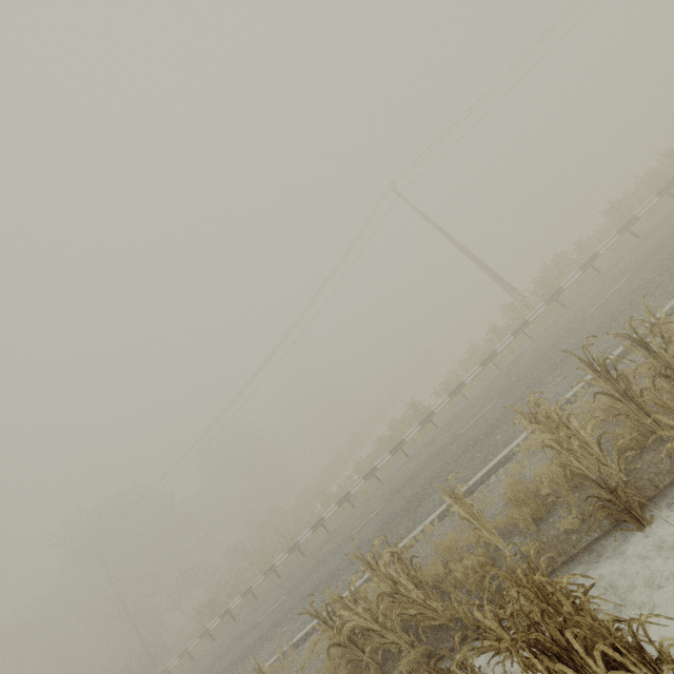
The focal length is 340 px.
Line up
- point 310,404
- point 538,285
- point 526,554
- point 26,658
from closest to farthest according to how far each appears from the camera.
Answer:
point 526,554
point 538,285
point 26,658
point 310,404

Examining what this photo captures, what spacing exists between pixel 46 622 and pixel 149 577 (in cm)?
1751

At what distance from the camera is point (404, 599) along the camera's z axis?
6.14m

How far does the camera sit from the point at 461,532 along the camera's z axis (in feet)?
24.8

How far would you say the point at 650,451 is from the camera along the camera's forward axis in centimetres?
520

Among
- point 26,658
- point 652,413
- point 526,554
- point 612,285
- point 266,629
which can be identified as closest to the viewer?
point 652,413

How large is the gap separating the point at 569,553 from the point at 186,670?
23.3 meters

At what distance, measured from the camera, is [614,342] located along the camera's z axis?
8.42 metres

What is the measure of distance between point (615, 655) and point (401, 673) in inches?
181

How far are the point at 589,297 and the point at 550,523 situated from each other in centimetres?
1038

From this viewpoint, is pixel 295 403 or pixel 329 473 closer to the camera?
pixel 329 473

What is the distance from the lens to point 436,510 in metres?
9.13

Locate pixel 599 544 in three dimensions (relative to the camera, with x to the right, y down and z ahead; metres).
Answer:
(3.83, 3.03, 4.91)

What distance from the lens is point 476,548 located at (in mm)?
6730

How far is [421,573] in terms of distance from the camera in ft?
22.0

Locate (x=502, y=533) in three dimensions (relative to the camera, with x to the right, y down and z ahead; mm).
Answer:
(3167, 3750, 6434)

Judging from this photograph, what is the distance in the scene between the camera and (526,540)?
5.81 m

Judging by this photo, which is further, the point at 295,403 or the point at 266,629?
the point at 295,403

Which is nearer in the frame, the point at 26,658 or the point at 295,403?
the point at 26,658

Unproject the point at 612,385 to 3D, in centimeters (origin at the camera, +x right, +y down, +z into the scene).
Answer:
(424, 75, 519)
